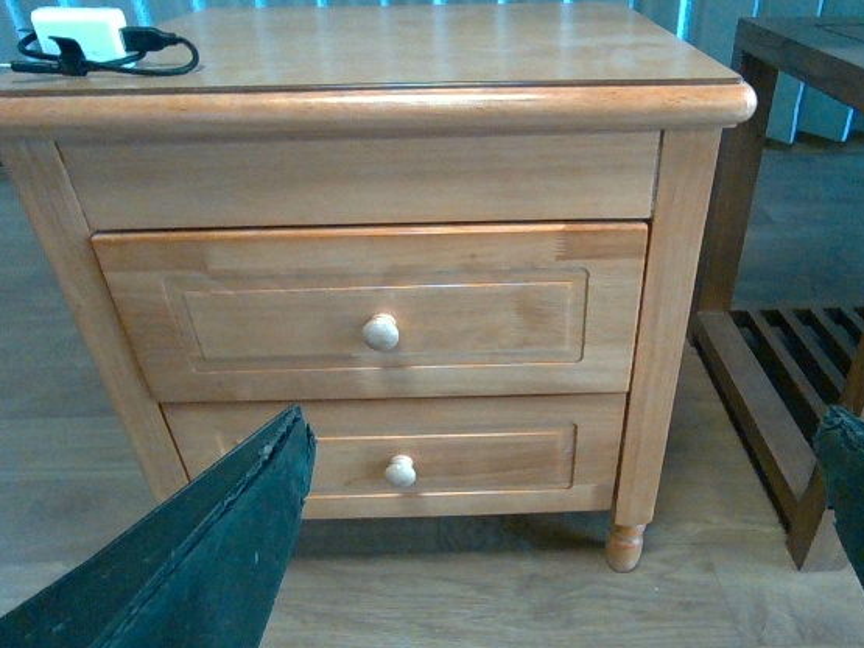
To line up with the charger located at column 78, row 31, the gripper must shift left.
In my own camera frame, to point at the charger located at column 78, row 31 I have to go up.
In this image, the depth of the charger located at column 78, row 31 is roughly 379 mm.
